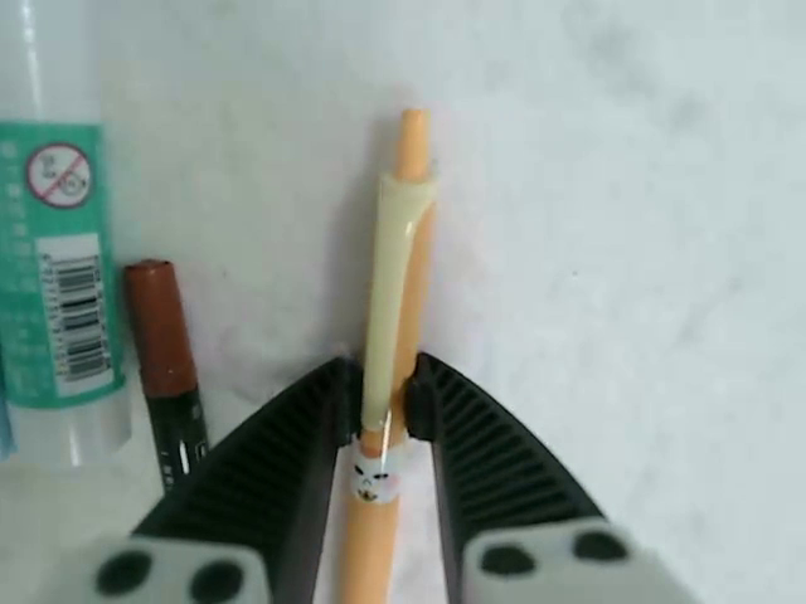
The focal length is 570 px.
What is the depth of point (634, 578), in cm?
7.3
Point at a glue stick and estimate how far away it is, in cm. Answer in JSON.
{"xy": [58, 253], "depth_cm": 9.5}
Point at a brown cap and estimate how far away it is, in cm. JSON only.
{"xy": [163, 357], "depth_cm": 11.9}
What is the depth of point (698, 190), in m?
0.128
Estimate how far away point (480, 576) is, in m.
0.072
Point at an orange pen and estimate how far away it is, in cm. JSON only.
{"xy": [392, 253], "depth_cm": 12.0}
